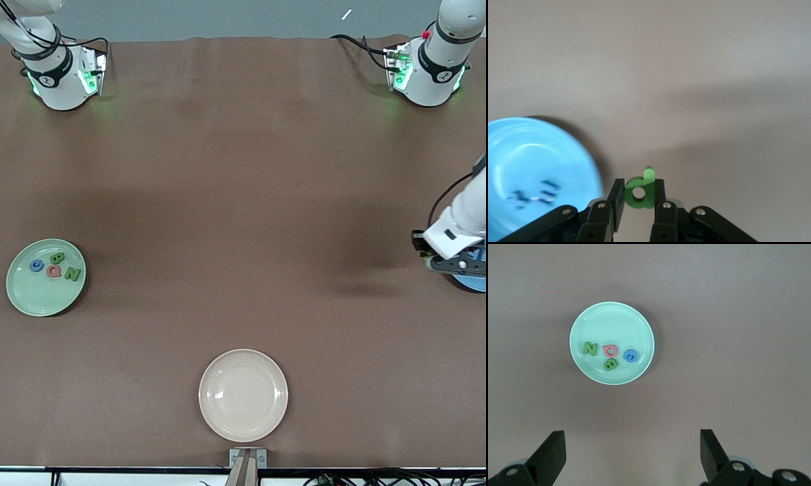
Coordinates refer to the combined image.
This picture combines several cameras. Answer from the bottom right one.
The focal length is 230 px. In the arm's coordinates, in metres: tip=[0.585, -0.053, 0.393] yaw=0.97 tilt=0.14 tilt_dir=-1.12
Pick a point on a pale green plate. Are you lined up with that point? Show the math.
Pale green plate: pixel (637, 328)
Spot straight below the gripper: (652, 338)
Error right in the image: about -0.036 m
Error up in the image: about 0.020 m
Image right, in the arm's axes = (cos(yaw), sin(yaw)) = (cos(0.97), sin(0.97)) = (0.565, 0.825)
Image up, in the arm's axes = (-sin(yaw), cos(yaw)) = (-0.825, 0.565)
Move = error right * image right + error up * image up = -0.036 * (0.565, 0.825) + 0.020 * (-0.825, 0.565) = (-0.037, -0.018) m
Target = tip + move = (0.585, -0.053) + (-0.037, -0.018) = (0.548, -0.071) m
Distance to move = sqrt((-0.037)^2 + (-0.018)^2) = 0.041 m
Lined up (within 0.02 m)? 0.041 >= 0.02, so no
